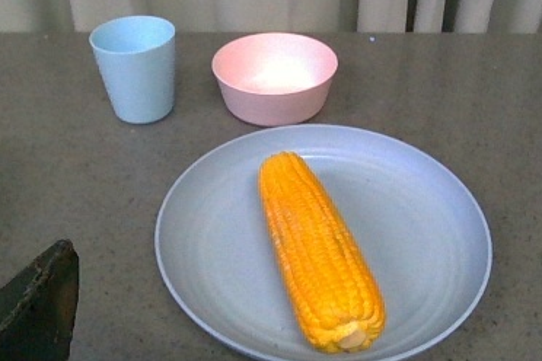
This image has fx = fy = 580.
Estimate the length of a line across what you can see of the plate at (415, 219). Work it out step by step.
True size: about 22.0 cm
Edge pixels: (156, 248), (491, 248)
Size in the image = 491 - 156 = 335 px
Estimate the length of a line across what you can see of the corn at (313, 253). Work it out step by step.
True size: about 5.0 cm
Edge pixels: (279, 267), (352, 239)
Size in the image = sqrt((352 - 279)^2 + (267 - 239)^2) = 78 px
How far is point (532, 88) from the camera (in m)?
0.614
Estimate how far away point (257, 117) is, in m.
0.543
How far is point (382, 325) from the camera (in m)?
0.332
